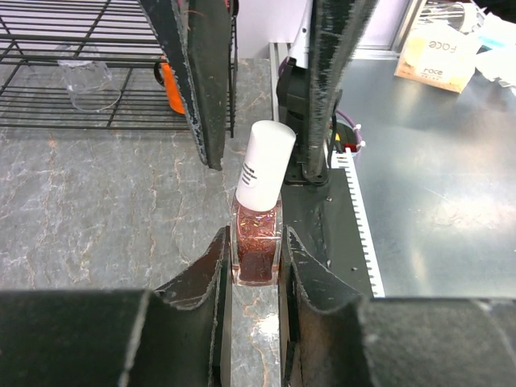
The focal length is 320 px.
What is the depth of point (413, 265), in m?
0.422
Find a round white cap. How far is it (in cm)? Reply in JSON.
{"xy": [271, 140], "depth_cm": 10.3}
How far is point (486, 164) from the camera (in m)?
0.538
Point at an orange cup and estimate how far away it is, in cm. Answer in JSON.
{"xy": [165, 80], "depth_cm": 52.0}
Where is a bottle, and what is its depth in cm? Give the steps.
Location: (256, 215)
Edges: (234, 199), (282, 206)
Span in pixels = sqrt((282 - 234)**2 + (206 - 199)**2) = 49 px
Physical span ~ 1.9 cm
Distance from the camera = focal length * physical span / span in pixels = 320 * 1.9 / 49 = 12.4 cm
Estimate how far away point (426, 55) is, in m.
0.628
